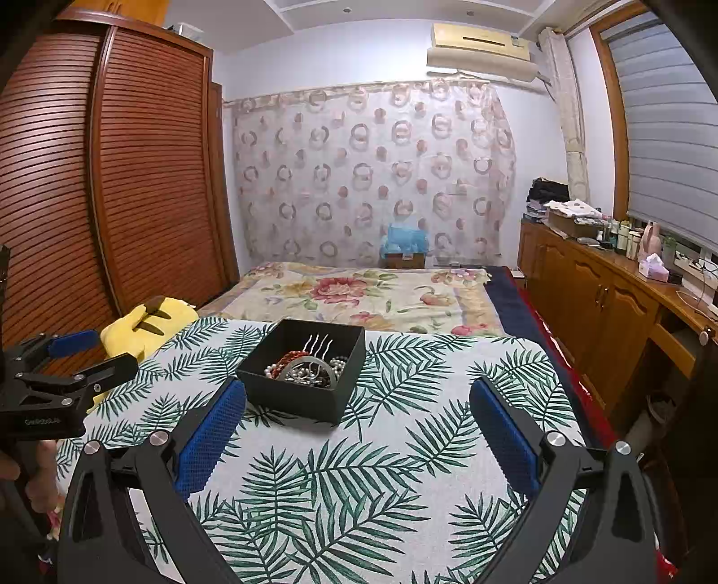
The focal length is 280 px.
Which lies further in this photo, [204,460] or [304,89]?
[304,89]

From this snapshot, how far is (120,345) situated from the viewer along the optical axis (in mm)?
519

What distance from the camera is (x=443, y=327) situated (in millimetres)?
980

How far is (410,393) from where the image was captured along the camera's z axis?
331mm

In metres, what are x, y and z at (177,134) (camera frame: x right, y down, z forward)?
(-0.830, -0.778, 0.897)

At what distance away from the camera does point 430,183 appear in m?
1.96

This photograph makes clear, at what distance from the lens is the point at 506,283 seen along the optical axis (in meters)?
1.27

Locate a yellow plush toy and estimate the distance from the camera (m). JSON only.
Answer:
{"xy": [144, 326], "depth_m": 0.641}

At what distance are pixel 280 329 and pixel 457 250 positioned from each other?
1999 mm

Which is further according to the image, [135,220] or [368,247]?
[368,247]

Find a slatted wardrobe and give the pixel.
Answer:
(112, 180)

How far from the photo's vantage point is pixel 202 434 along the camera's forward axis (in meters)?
0.07

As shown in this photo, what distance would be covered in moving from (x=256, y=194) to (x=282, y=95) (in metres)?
0.91

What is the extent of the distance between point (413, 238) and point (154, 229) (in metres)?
1.76

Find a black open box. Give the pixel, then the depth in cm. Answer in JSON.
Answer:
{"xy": [292, 400], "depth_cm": 29.2}

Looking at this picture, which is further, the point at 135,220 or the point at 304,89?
the point at 304,89

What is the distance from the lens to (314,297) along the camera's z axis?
1.28m

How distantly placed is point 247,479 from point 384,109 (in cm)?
228.4

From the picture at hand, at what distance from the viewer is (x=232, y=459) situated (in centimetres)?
24.4

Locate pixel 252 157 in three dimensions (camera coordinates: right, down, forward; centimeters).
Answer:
(-89.6, -124.0, 201.1)

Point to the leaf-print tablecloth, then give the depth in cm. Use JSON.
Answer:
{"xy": [359, 485], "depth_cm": 22.1}
